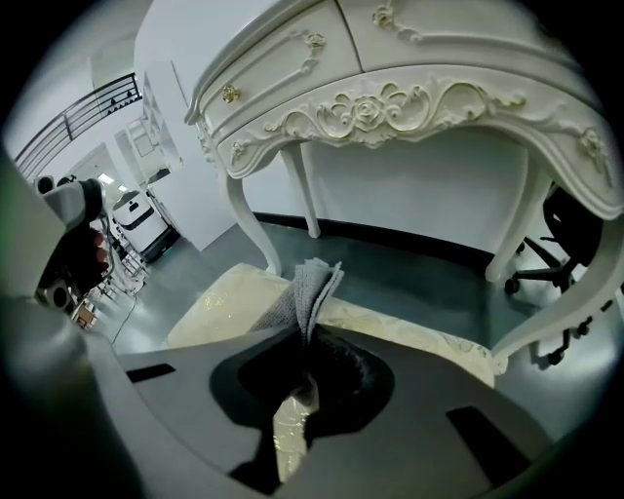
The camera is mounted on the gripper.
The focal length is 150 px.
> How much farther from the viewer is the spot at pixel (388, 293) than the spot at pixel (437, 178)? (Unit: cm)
16.4cm
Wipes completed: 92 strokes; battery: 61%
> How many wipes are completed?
92 wiping strokes have been completed.
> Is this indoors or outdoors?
This is indoors, in a room with white walls and a smooth grey-green floor.
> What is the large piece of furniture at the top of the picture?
It is an ornate cream-white desk or table with carved, gold-touched decoration and drawers.
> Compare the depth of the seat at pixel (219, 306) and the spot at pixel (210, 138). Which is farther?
the spot at pixel (210, 138)
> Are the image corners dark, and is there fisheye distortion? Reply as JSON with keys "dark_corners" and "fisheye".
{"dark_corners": true, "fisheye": true}
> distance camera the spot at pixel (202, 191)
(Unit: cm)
113.4cm
